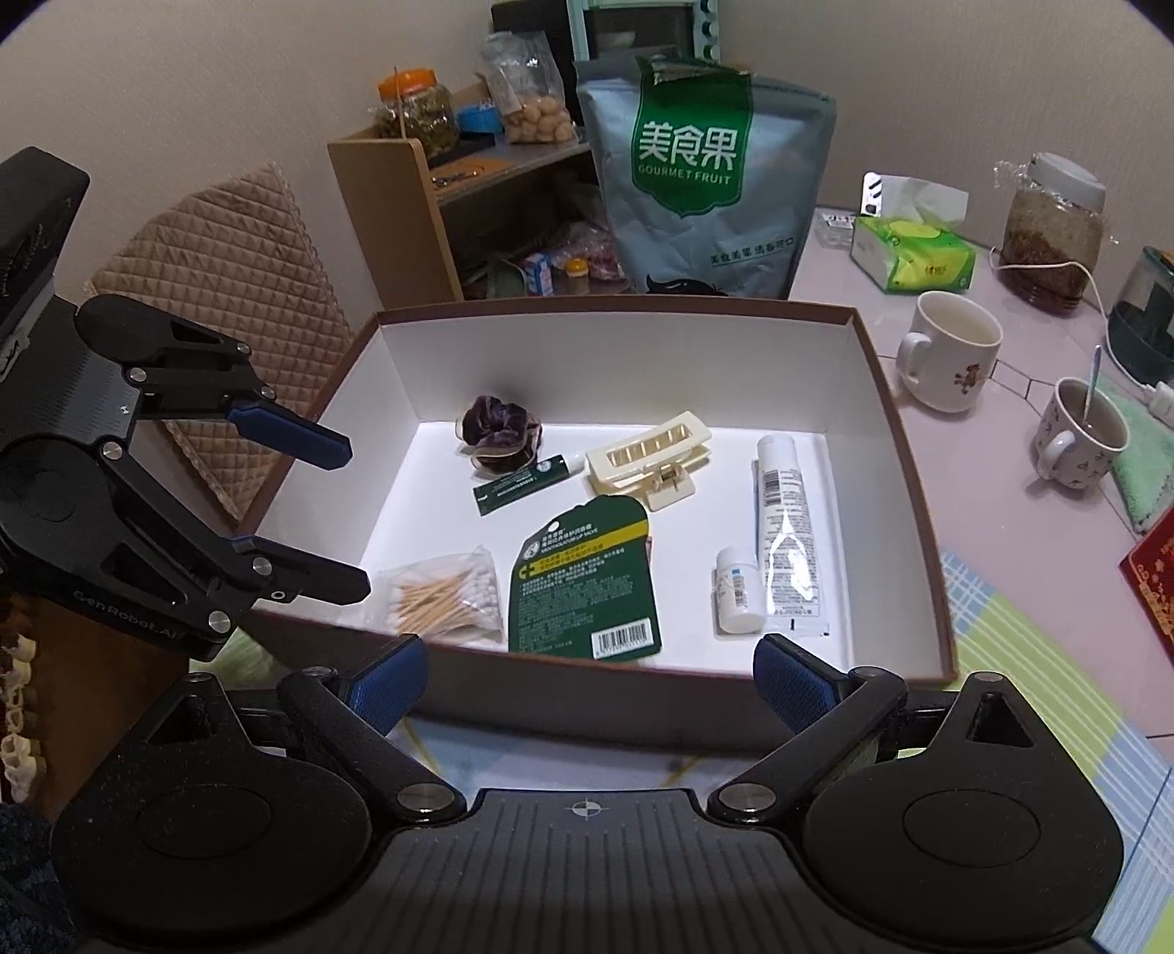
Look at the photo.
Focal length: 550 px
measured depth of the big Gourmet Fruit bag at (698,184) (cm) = 31.1
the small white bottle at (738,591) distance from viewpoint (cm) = 30.0
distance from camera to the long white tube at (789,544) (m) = 0.326
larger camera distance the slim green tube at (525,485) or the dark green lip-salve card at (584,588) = slim green tube
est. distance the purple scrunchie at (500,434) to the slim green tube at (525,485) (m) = 0.041
